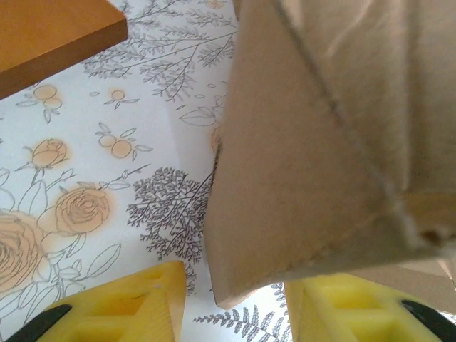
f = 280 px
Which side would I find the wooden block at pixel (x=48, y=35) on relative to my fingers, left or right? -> left
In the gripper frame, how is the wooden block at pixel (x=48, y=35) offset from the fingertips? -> left by 117 millimetres, up by 73 millimetres and forward by 123 millimetres
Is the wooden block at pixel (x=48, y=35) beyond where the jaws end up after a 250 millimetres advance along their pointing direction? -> no
